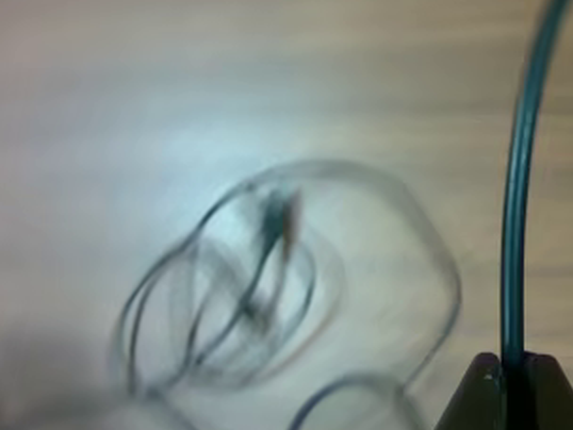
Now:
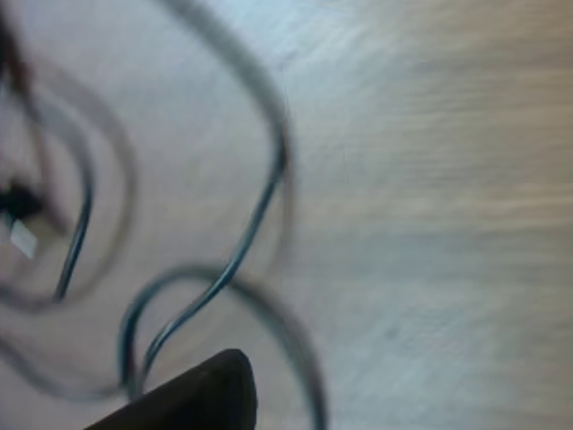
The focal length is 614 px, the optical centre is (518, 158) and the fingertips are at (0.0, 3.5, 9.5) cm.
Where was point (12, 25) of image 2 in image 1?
[295, 216]
